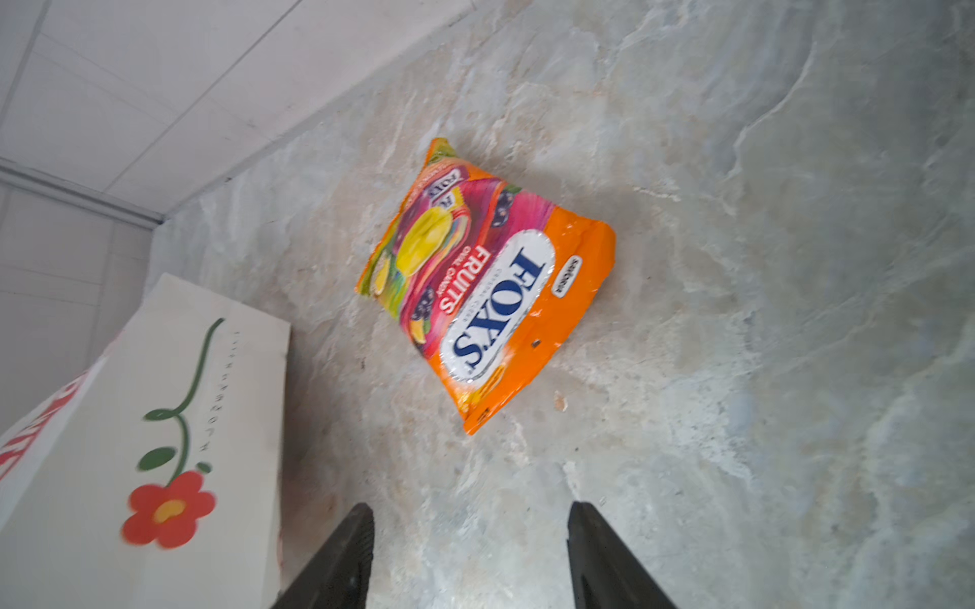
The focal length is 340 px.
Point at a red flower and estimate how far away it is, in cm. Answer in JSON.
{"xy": [167, 508], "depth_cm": 19.2}
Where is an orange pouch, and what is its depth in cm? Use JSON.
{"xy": [489, 267], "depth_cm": 21.2}
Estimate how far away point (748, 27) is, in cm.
18.5
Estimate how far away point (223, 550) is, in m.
0.195
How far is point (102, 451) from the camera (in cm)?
19.0
